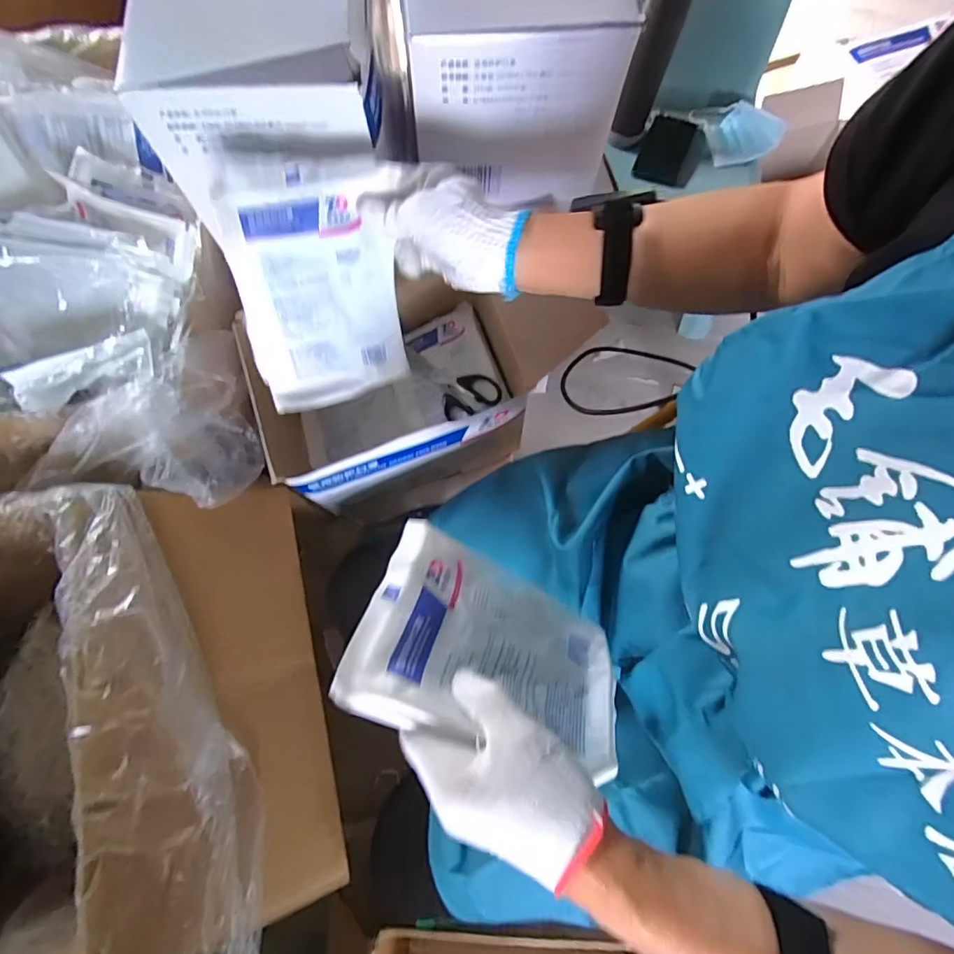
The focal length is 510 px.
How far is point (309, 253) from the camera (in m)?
0.43
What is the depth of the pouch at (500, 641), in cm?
35.1
